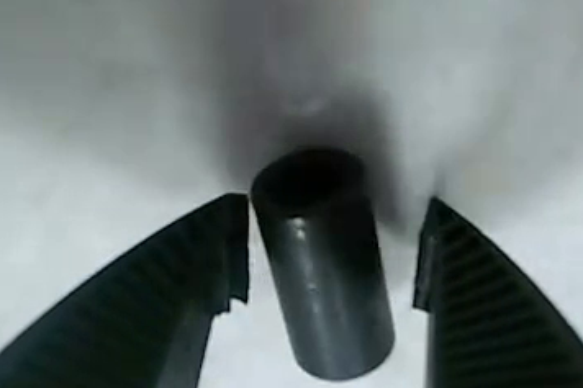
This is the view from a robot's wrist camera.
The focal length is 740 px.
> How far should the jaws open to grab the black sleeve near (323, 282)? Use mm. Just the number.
18
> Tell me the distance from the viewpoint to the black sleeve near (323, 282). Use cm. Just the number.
12
